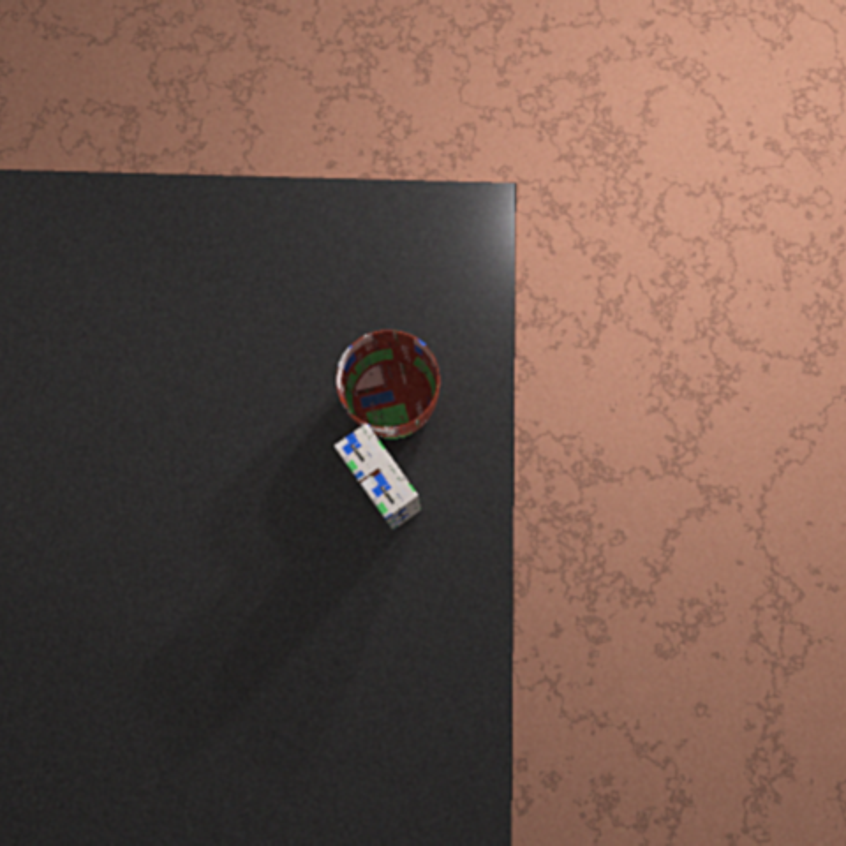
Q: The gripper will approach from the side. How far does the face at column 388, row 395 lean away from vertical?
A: 90°
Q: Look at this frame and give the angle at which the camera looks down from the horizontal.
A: 76°
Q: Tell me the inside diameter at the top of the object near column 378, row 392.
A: 12.6 centimetres
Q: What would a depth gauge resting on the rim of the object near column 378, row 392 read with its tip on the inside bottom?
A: 9.5 centimetres
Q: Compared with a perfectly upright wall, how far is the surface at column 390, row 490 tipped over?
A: 90°
